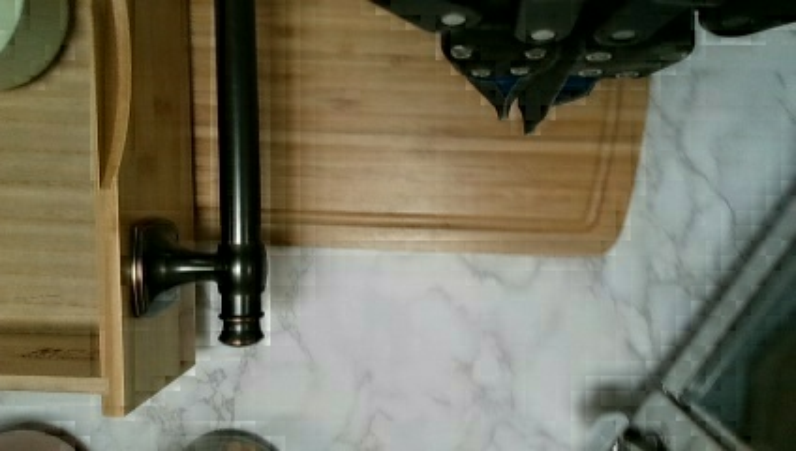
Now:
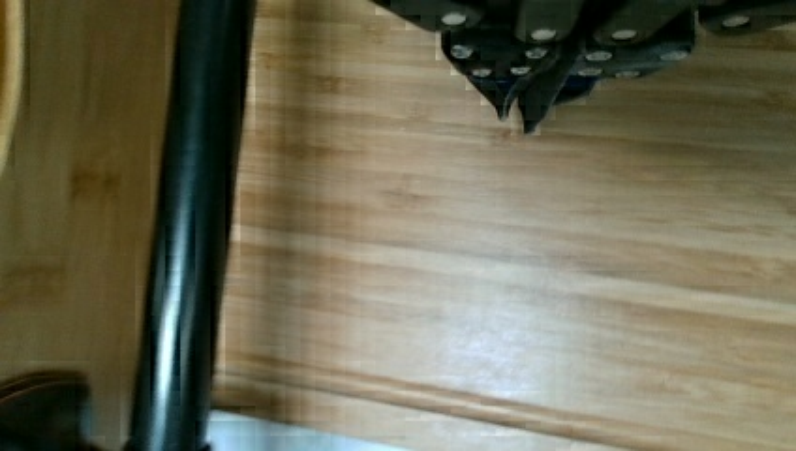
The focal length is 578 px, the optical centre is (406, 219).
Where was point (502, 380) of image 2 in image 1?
[410, 202]
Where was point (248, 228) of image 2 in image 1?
hidden
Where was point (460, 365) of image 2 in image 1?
[386, 197]
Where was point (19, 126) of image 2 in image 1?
[128, 76]
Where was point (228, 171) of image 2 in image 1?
[253, 93]
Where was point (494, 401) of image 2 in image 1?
[407, 214]
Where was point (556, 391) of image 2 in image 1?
[440, 204]
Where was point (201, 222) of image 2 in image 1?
[244, 122]
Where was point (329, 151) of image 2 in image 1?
[292, 76]
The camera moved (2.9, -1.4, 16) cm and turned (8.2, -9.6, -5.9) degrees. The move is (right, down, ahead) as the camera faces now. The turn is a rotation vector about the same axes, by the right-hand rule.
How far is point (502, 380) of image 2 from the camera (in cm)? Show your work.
In image 1: (410, 202)
Lens distortion: small
Without the rotation = (410, 202) rotated by (-8.2, 9.6, 5.9) degrees = (506, 291)
Shift in y = 291 − 380 = -89 px
Pixels from centre = 291 − 219 = 72 px
Depth = (focal length × move down − pixels from centre × move ahead) / shift = (578 × (-1.4) − 72 × 16) / (-89) = (-809.2 − 1152) / (-89) = -1961.2 / (-89) = 22.0 cm
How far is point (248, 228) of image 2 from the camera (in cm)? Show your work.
In image 1: hidden, so can't triangulate
Estimated depth ≈ 24.2 cm
